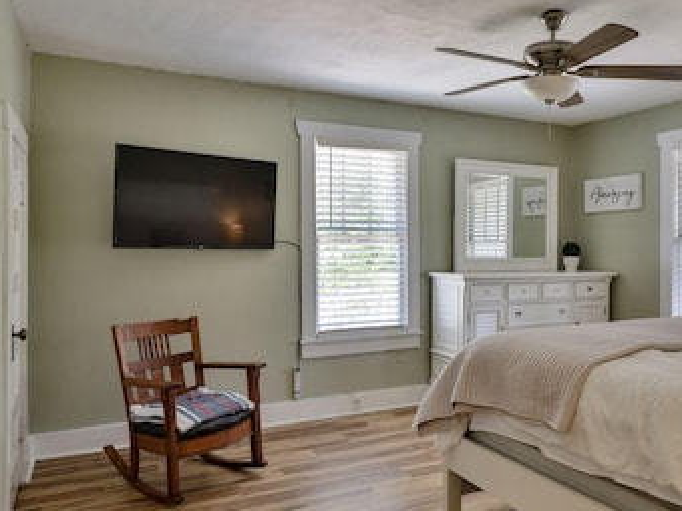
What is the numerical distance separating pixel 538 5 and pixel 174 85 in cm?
244

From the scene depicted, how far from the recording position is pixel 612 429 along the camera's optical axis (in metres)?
2.04

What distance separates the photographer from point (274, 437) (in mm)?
4176

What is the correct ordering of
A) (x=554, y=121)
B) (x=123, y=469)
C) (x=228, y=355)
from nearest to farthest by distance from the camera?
(x=123, y=469) < (x=228, y=355) < (x=554, y=121)

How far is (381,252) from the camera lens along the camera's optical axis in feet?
15.7

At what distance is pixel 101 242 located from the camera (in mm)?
3954

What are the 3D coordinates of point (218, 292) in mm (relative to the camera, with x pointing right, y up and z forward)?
(-841, -257, 4277)

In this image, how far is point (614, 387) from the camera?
209 centimetres

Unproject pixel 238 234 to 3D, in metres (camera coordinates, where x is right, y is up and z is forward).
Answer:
(-0.70, 0.15, 4.23)

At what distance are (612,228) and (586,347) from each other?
3170 millimetres

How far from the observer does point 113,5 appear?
3008 mm

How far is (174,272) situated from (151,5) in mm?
1772

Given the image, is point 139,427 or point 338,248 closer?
point 139,427

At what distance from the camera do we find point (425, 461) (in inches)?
145

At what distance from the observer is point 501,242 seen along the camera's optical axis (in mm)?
5185

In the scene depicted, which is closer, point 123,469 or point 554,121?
point 123,469

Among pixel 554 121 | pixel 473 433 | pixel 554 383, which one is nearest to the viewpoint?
pixel 554 383

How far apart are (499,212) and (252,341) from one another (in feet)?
7.89

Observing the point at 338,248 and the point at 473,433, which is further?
the point at 338,248

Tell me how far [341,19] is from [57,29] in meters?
1.55

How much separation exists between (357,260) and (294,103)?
4.17 ft

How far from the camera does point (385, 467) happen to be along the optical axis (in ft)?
11.8

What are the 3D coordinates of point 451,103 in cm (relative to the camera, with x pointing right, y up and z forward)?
(91, 124, 486)
